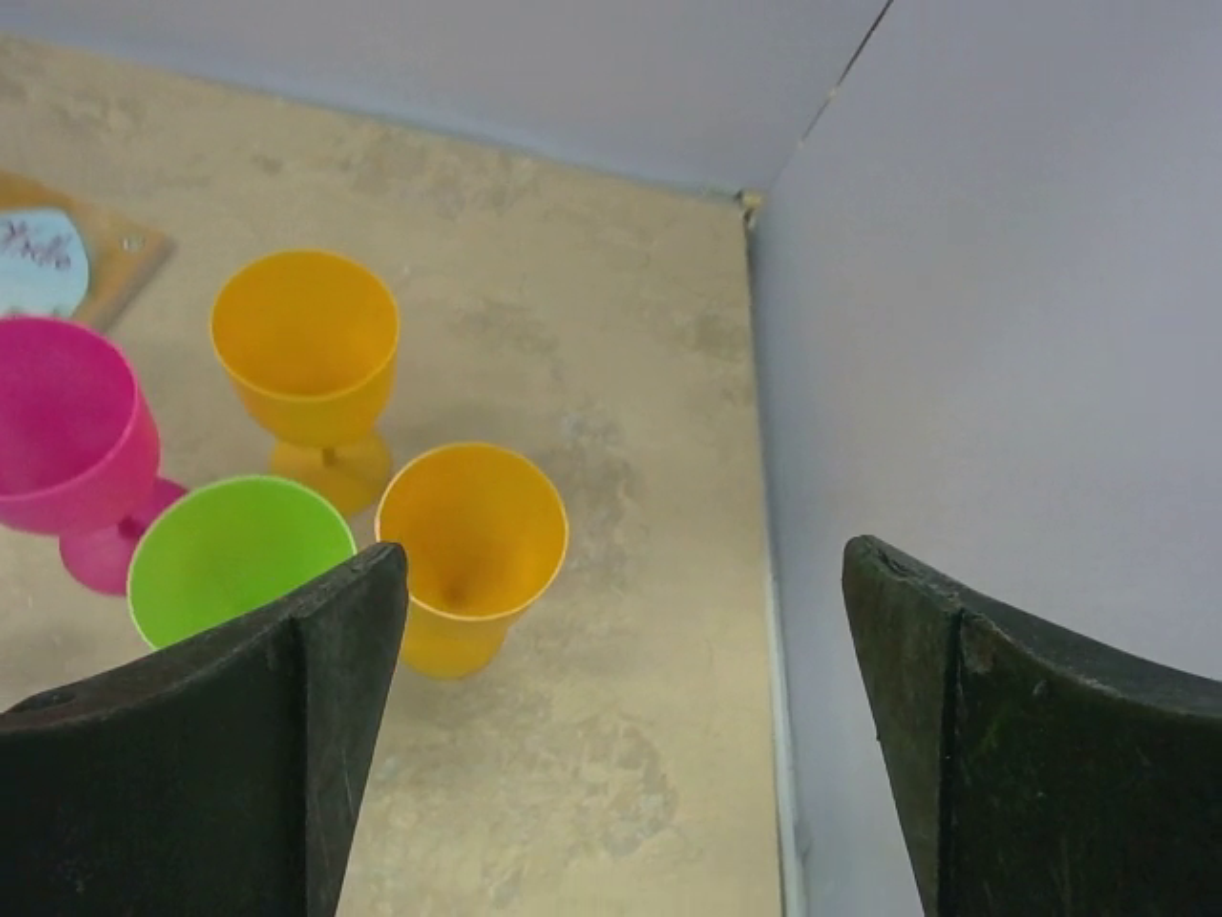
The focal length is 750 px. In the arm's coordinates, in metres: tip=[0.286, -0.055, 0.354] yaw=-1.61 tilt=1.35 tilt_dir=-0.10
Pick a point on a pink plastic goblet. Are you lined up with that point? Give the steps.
Pink plastic goblet: pixel (79, 430)
Where the gripper would land if it went straight down: (467, 733)
Error right in the picture ~ -0.210 m
Error up in the picture ~ 0.123 m
Picture right, in the arm's axes = (cos(yaw), sin(yaw)) = (cos(-1.61), sin(-1.61)) = (-0.039, -0.999)
Picture up, in the arm's axes = (-sin(yaw), cos(yaw)) = (0.999, -0.039)
Move = error right * picture right + error up * picture up = -0.210 * (-0.039, -0.999) + 0.123 * (0.999, -0.039) = (0.131, 0.205) m
Target = tip + move = (0.286, -0.055) + (0.131, 0.205) = (0.417, 0.150) m
Length of the move = sqrt(0.131**2 + 0.205**2) = 0.243 m
Lined up (within 0.02 m)? 0.243 >= 0.02, so no
